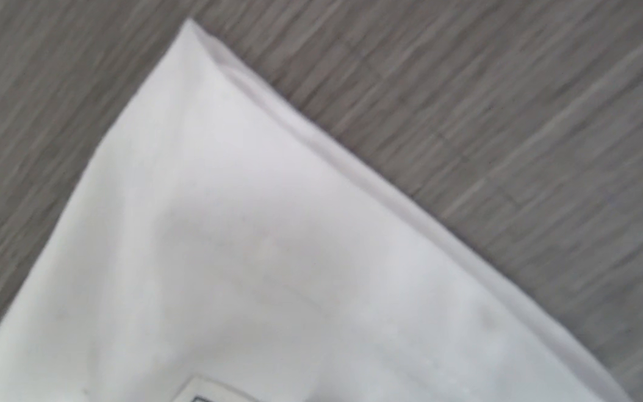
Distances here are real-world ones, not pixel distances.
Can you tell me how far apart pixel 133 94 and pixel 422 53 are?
5.8 cm

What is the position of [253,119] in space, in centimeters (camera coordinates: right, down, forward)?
(-1.5, -1.6, 8.5)

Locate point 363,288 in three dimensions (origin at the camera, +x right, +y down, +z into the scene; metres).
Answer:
(0.008, 0.018, 0.094)

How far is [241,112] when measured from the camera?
0.279 ft

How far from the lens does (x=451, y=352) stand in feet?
0.323

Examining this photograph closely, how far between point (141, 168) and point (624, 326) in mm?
101

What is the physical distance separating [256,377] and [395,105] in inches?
2.51

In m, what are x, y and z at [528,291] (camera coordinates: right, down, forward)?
(0.039, 0.017, 0.097)

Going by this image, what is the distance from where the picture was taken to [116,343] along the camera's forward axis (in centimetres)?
9.0

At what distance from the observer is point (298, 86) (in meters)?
0.085

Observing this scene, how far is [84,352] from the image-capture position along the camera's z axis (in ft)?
0.299

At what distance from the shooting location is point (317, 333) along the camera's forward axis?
0.095m

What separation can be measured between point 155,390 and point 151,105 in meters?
0.064

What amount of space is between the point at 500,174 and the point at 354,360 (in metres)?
0.047

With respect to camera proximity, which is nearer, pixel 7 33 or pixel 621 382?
pixel 7 33

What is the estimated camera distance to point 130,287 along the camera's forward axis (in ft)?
0.289

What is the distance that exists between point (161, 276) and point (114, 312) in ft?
0.052

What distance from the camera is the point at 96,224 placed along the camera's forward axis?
0.086 meters

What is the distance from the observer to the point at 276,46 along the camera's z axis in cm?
8.4
